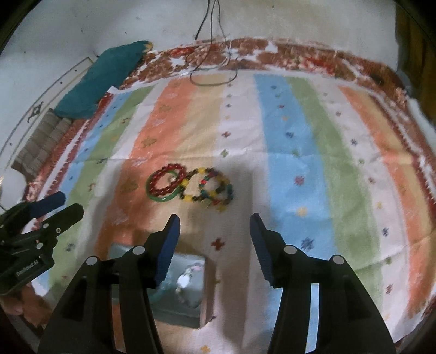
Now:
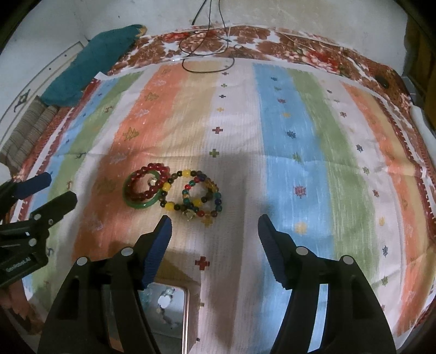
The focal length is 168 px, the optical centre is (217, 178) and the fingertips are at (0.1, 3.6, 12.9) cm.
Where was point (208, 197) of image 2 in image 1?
[221, 188]
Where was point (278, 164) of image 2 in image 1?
[279, 159]
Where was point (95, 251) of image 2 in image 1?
[119, 241]
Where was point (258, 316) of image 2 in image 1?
[270, 290]
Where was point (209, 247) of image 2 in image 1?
[224, 230]
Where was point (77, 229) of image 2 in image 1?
[101, 224]
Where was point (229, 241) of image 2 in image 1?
[241, 224]
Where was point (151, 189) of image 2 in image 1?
[172, 185]
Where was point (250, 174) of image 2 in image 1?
[255, 169]
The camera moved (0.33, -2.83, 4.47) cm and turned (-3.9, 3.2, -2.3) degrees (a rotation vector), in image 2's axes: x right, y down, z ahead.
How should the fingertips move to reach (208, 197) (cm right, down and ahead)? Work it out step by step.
Same point in image 1: (221, 188)
Lens distortion: small
Corrected for the turn = (221, 188) rotated by (3.9, -3.2, 2.3) degrees = (211, 177)
Parallax in y = 177 - 197 = -20 px
Pixels from centre = 177 - 178 = -1 px
Depth = (focal length × move down - pixels from centre × move ahead) / parallax = (168 × (-2.83) - (-1) × 4.47) / (-20) = (-475.44 - (-4.47)) / (-20) = -470.97 / (-20) = 23.5 cm
Right of the camera = (x - centre x) × depth / focal length = (208 - 217) × 23.5 / 168 = -1.3 cm
Down from the camera = (y - centre y) × depth / focal length = (197 - 178) × 23.5 / 168 = 2.7 cm
Offset = (right, down, depth) - fingertips = (-1.3, 2.7, 23.5) - (0.1, 3.6, 12.9) = (-1.4, -0.9, 10.6) cm
Between the fingers? no
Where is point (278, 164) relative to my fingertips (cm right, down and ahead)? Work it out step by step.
Same point in image 1: (279, 159)
Lens distortion: small
Corrected for the turn = (279, 159) rotated by (3.9, -3.2, 2.3) degrees = (270, 150)
Parallax in y = 150 - 164 = -14 px
Pixels from centre = 150 - 178 = -28 px
Depth = (focal length × move down - pixels from centre × move ahead) / parallax = (168 × (-2.83) - (-28) × 4.47) / (-14) = (-475.44 - (-125.16)) / (-14) = -350.28 / (-14) = 25.0 cm
Right of the camera ≈ 9.4 cm
Down from the camera ≈ -2.2 cm
Offset = (right, down, depth) - fingertips = (9.4, -2.2, 25.0) - (0.1, 3.6, 12.9) = (9.3, -5.8, 12.1) cm
Between the fingers? no
